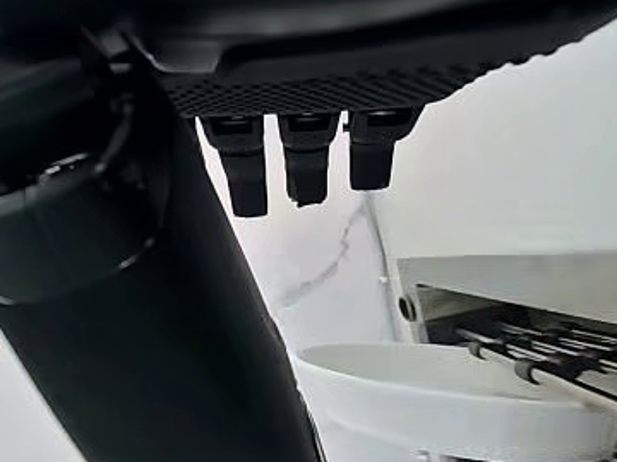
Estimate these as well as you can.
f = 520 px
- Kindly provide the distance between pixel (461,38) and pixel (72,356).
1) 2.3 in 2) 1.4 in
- 1
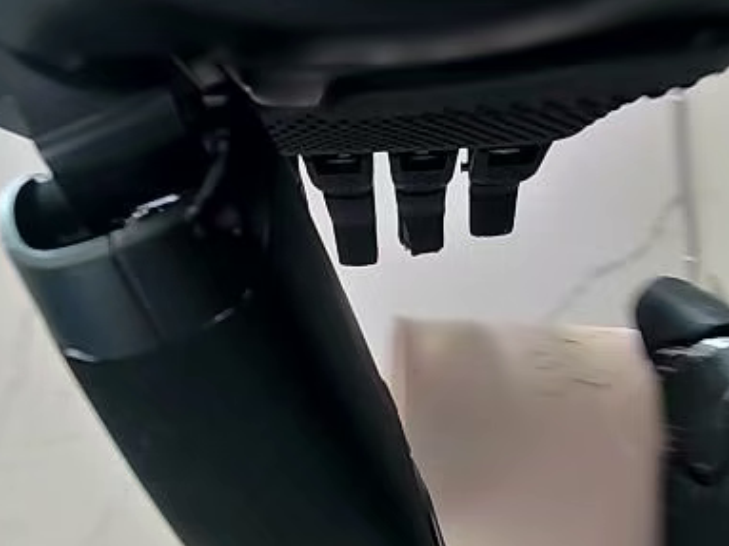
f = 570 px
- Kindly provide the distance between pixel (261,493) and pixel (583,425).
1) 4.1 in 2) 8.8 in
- 1
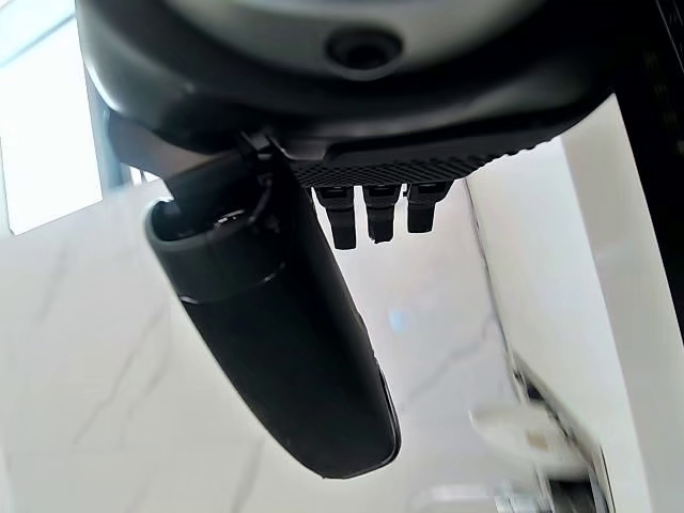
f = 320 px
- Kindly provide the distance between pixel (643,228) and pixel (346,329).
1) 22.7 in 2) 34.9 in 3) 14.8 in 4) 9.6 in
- 4
